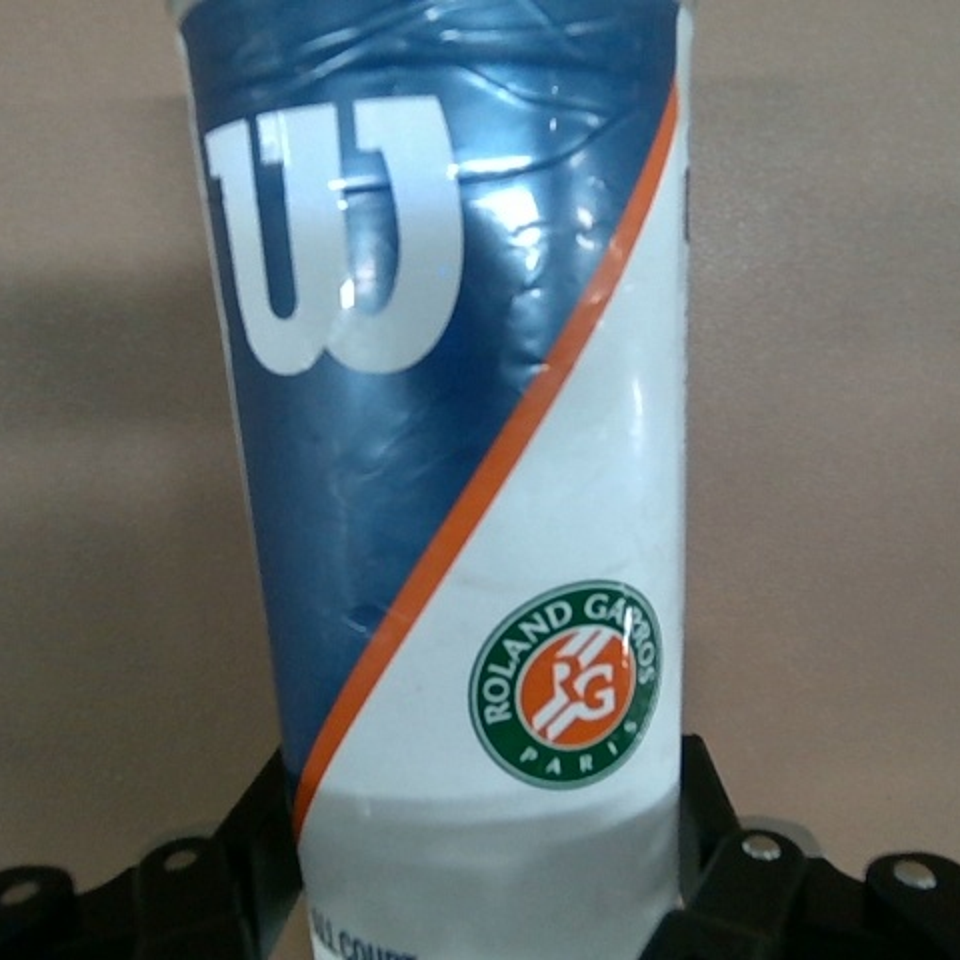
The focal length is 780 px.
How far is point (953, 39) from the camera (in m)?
0.16
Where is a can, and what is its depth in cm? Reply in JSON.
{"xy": [445, 181], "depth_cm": 8.4}
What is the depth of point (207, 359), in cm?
15.5
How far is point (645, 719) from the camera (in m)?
0.11
